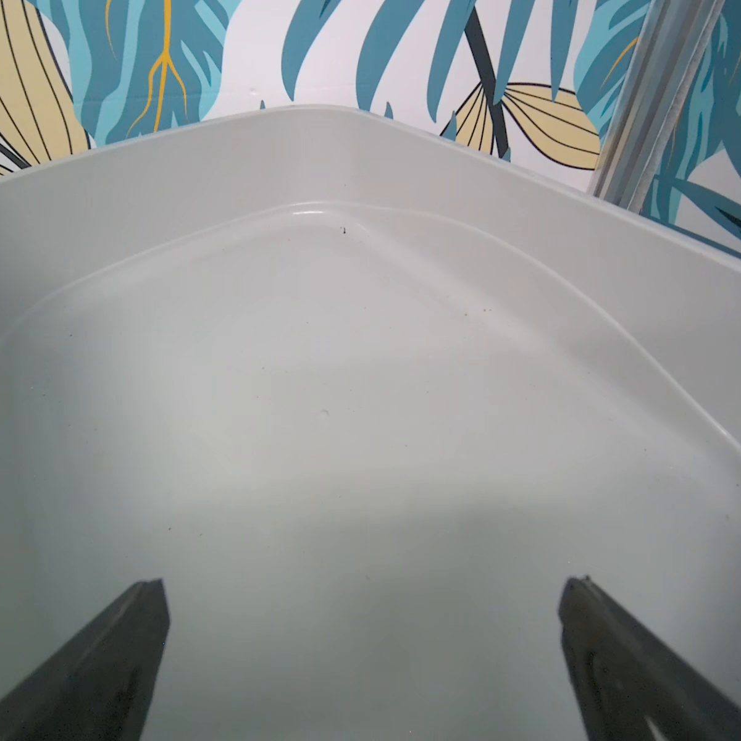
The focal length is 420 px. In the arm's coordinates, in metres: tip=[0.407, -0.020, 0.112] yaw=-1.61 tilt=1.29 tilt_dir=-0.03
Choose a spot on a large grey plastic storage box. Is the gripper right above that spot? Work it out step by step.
Large grey plastic storage box: pixel (285, 361)
Spot straight below the gripper: (366, 700)
Offset right in the image ~ -0.054 m
Offset up in the image ~ 0.169 m
Image right, in the arm's axes = (cos(yaw), sin(yaw)) = (cos(-1.61), sin(-1.61)) = (-0.039, -0.999)
Image up, in the arm's axes = (-sin(yaw), cos(yaw)) = (0.999, -0.039)
Move = offset right * image right + offset up * image up = -0.054 * (-0.039, -0.999) + 0.169 * (0.999, -0.039) = (0.171, 0.047) m
Target = tip + move = (0.407, -0.020) + (0.171, 0.047) = (0.578, 0.027) m
Length of the move = sqrt(0.171**2 + 0.047**2) = 0.177 m
Lined up (within 0.02 m)? 0.177 >= 0.02, so no
